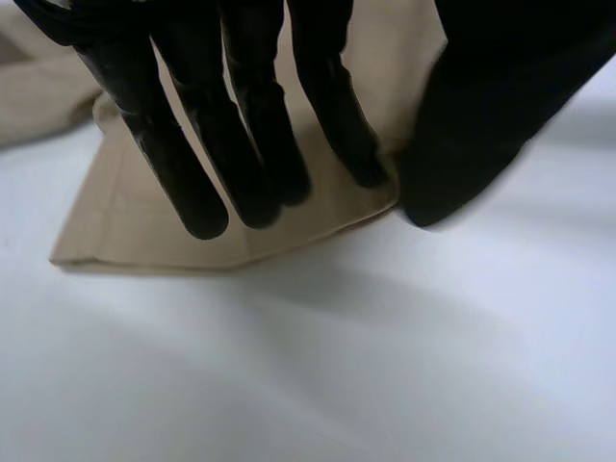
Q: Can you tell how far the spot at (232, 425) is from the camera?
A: 7.1 in.
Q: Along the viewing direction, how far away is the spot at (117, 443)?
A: 7.3 in.
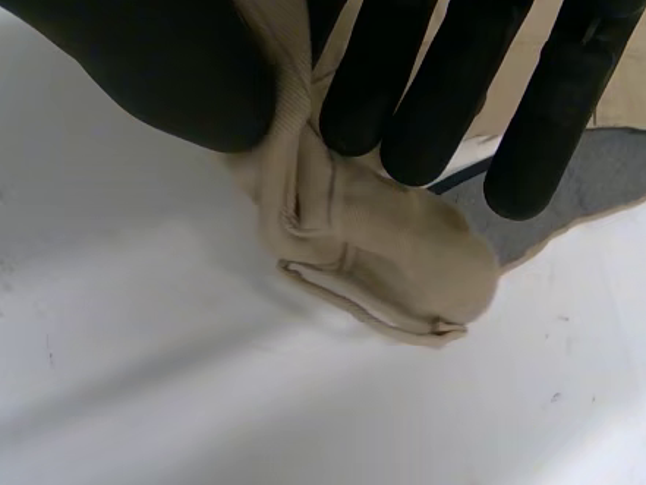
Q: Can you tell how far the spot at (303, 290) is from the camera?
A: 7.6 in.
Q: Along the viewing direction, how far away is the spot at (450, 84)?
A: 4.9 in.
